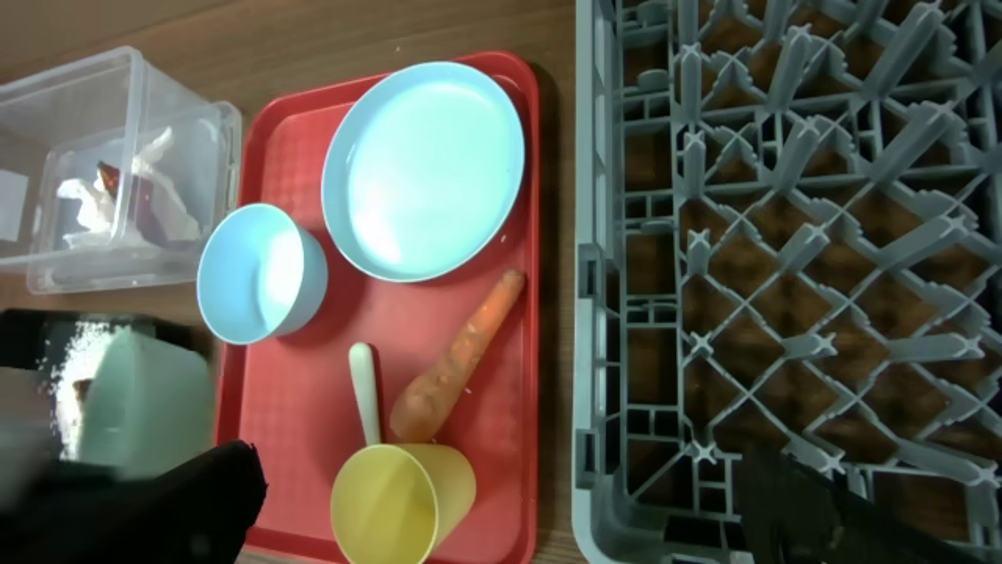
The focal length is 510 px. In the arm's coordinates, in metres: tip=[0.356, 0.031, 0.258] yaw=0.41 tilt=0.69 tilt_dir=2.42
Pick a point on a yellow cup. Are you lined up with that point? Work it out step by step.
Yellow cup: at (404, 484)
Where the gripper would land if lowered straight down: (624, 402)
Gap right in the picture ≈ -0.145 m
Gap up in the picture ≈ -0.057 m
Picture right, in the arm's axes = (cos(yaw), sin(yaw)) = (cos(0.41), sin(0.41)) = (0.917, 0.399)
Picture up, in the arm's axes = (-sin(yaw), cos(yaw)) = (-0.399, 0.917)
Move = gap right * picture right + gap up * picture up = -0.145 * (0.917, 0.399) + (-0.057) * (-0.399, 0.917) = (-0.110, -0.110) m
Goal = tip + move = (0.356, 0.031) + (-0.110, -0.110) = (0.246, -0.079) m
Distance to move = sqrt((-0.110)^2 + (-0.110)^2) = 0.156 m
Lined up (within 0.02 m)? 0.156 >= 0.02, so no
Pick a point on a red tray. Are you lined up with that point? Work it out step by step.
Red tray: at (287, 397)
Where the gripper would land if lowered straight down: (624, 402)
Gap right in the picture ≈ -0.288 m
Gap up in the picture ≈ -0.003 m
Picture right, in the arm's axes = (cos(yaw), sin(yaw)) = (cos(0.41), sin(0.41)) = (0.917, 0.399)
Picture up, in the arm's axes = (-sin(yaw), cos(yaw)) = (-0.399, 0.917)
Move = gap right * picture right + gap up * picture up = -0.288 * (0.917, 0.399) + (-0.003) * (-0.399, 0.917) = (-0.263, -0.118) m
Goal = tip + move = (0.356, 0.031) + (-0.263, -0.118) = (0.093, -0.087) m
Distance to move = sqrt((-0.263)^2 + (-0.118)^2) = 0.288 m
Lined up (within 0.02 m)? 0.288 >= 0.02, so no
